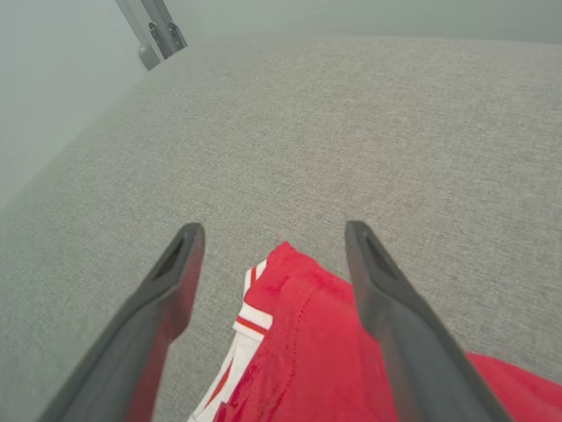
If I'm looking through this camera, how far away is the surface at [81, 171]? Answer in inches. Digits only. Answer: 15
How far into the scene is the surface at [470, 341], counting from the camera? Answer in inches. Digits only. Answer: 7
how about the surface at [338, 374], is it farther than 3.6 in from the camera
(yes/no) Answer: yes
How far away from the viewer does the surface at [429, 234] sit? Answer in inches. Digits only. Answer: 9
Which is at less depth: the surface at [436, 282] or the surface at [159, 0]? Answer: surface at [436, 282]
